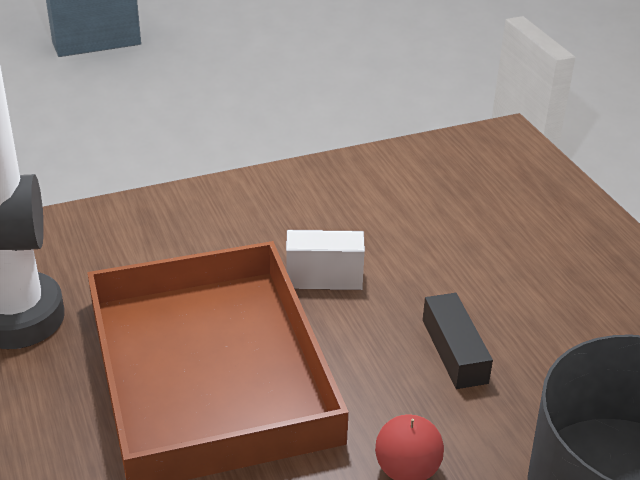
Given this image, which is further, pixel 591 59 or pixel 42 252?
pixel 591 59

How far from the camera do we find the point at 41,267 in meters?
1.227

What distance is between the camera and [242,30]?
3801 millimetres

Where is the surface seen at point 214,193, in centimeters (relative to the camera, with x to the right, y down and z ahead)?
(-14.1, -6.2, 136.0)

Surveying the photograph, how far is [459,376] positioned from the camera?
1.066 metres

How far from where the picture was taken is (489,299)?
3.923 feet

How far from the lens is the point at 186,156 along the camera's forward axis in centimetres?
309.6

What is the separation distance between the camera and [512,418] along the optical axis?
104.5 cm

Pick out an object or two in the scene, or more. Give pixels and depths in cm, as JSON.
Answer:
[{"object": "block", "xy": [457, 341], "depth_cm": 108.5}]

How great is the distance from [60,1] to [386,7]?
1262mm

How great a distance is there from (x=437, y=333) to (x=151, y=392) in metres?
0.315

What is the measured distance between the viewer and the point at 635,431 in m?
1.029

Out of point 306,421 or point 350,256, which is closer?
point 306,421

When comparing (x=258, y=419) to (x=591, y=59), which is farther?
(x=591, y=59)

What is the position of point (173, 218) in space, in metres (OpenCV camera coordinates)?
(-0.189, -0.028, 1.313)

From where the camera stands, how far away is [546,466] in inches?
35.68

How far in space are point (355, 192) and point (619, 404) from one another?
1.586 ft

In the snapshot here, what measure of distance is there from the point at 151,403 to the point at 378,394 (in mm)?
236
